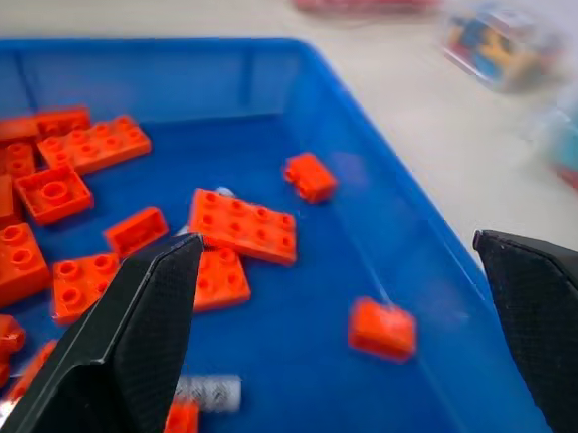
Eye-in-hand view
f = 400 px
which is deeper point (x=398, y=361) or the battery at pixel (x=208, y=391) -> Point (x=398, y=361), by depth.
Checking: how far is point (x=37, y=97) from my camera right now? I need it in millimetres. -> About 239mm.
Is point (x=237, y=248) in excess of 130mm from the lens? True or false? -> true
